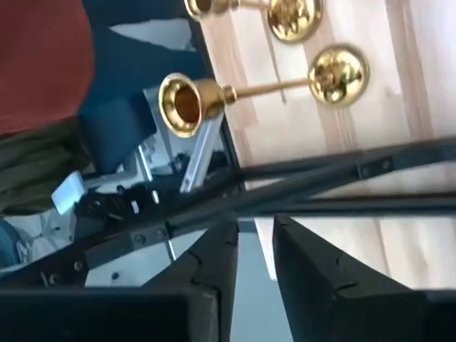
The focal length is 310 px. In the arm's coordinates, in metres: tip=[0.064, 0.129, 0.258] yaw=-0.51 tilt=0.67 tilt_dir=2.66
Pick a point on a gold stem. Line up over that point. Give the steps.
Gold stem: at (296, 84)
Spot straight below the gripper: (405, 112)
Offset right in the picture ≈ -0.116 m
Offset up in the picture ≈ 0.021 m
Picture right, in the arm's axes = (cos(yaw), sin(yaw)) = (cos(-0.51), sin(-0.51)) = (0.873, -0.488)
Picture up, in the arm's axes = (-sin(yaw), cos(yaw)) = (0.488, 0.873)
Move = offset right × picture right + offset up × picture up = -0.116 × (0.873, -0.488) + 0.021 × (0.488, 0.873) = (-0.091, 0.075) m
Goal = tip + move = (0.064, 0.129) + (-0.091, 0.075) = (-0.027, 0.204) m
Distance to move = √((-0.091)² + 0.075²) = 0.118 m
Lined up already (within 0.02 m)? 0.118 ≥ 0.02, so no
